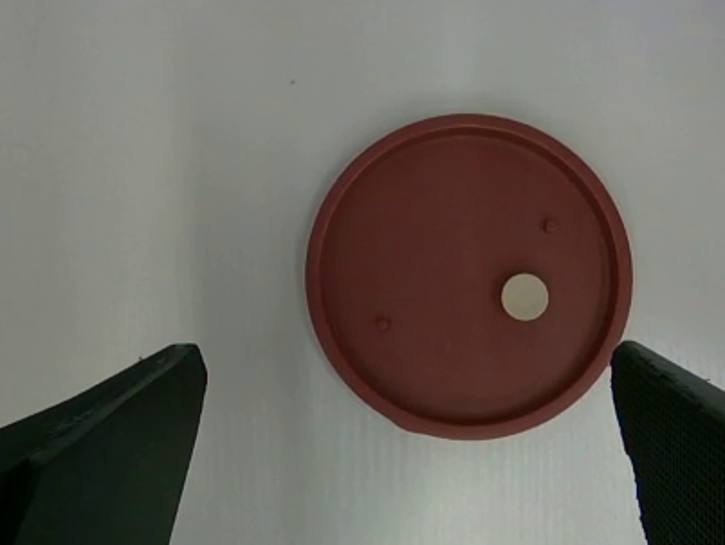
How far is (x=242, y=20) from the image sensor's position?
0.333 meters

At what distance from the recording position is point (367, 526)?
1.033 ft

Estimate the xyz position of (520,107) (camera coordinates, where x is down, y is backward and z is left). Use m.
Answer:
(-0.077, -0.326, -0.074)

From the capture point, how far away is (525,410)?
0.310 m

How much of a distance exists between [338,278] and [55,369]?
0.134 meters

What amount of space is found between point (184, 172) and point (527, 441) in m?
0.199

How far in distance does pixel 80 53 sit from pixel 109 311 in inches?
4.80

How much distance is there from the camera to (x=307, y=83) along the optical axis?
1.084 ft

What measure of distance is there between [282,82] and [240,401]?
0.486 ft

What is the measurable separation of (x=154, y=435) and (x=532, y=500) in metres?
0.232

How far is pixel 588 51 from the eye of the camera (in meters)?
0.327

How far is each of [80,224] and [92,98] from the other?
59 mm

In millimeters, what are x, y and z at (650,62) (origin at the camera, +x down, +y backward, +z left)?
(-100, -326, -136)

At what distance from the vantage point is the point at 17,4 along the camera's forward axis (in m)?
0.337

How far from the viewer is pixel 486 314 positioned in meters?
0.317

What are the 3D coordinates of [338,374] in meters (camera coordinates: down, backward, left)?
(0.045, -0.311, 0.010)

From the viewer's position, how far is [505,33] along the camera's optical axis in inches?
12.96

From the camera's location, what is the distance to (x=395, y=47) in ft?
1.084
